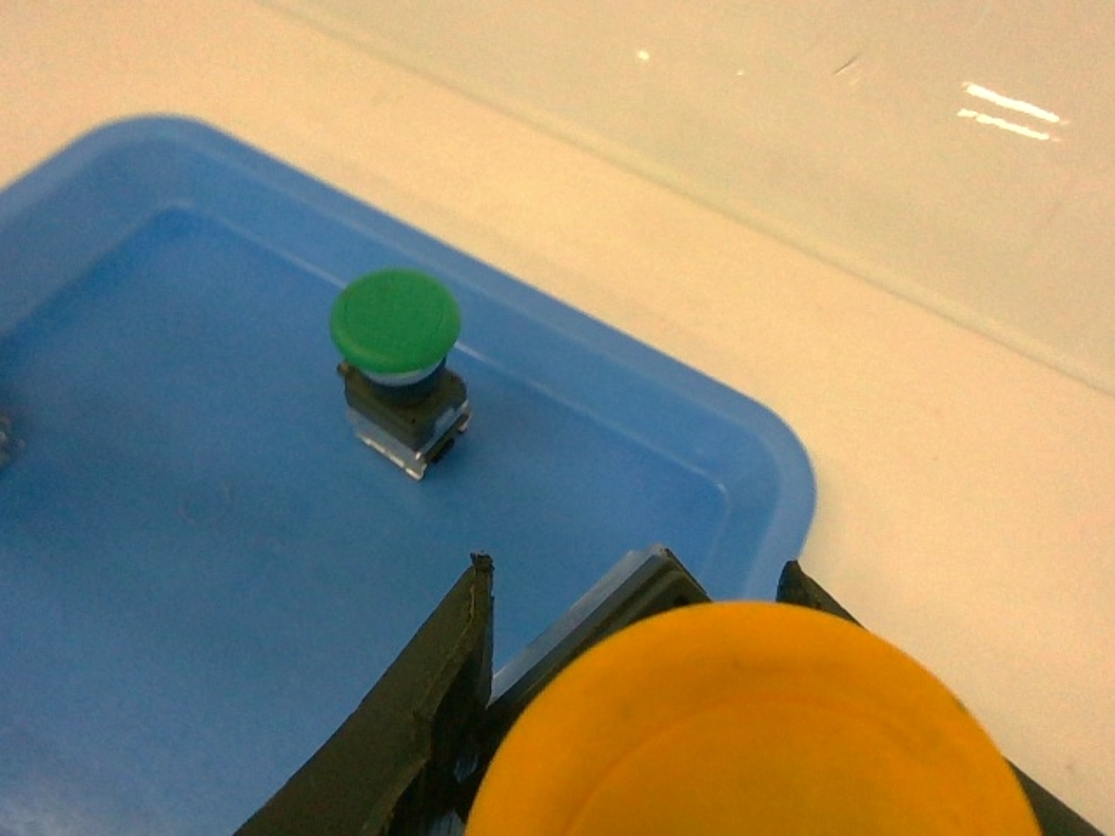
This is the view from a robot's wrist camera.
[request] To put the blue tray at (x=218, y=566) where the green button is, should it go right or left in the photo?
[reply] right
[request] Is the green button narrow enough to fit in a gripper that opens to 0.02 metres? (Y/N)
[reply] N.
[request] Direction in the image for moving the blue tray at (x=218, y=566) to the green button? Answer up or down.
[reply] up
